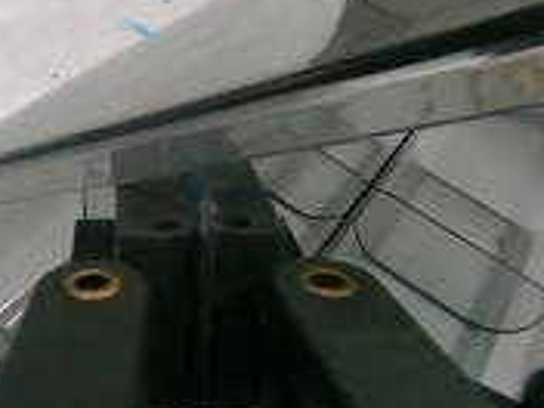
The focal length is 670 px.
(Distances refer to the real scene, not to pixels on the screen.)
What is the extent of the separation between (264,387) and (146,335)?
0.023m

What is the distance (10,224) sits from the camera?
180 millimetres

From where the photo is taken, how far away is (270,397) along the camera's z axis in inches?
3.33

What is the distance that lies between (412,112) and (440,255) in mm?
173

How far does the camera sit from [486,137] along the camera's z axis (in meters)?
0.298

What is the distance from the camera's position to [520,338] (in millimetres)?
223

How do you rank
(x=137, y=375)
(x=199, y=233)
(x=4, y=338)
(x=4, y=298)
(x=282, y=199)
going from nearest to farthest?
(x=137, y=375) → (x=199, y=233) → (x=4, y=338) → (x=4, y=298) → (x=282, y=199)

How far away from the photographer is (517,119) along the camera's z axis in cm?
31.8

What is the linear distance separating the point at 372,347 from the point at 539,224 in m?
0.215

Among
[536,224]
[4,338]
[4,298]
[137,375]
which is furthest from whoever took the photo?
[536,224]

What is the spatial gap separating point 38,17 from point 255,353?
0.209 metres

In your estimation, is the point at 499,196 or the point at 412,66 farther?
the point at 499,196

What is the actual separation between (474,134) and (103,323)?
25.2 cm

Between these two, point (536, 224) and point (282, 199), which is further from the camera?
point (536, 224)

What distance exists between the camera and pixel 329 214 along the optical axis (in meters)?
0.230

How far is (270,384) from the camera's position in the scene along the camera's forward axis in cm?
8.4

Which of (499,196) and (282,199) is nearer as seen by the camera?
(282,199)

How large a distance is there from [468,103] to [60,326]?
4.5 centimetres

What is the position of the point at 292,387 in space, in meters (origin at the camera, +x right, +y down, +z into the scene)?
(0.002, 0.021, 0.077)

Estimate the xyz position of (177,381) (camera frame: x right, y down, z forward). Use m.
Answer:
(-0.012, 0.023, 0.085)

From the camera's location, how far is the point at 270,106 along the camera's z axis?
7.7 cm

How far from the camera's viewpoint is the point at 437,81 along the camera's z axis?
0.219 feet

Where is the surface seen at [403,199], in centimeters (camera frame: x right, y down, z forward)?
(4.4, -0.1, 25.0)
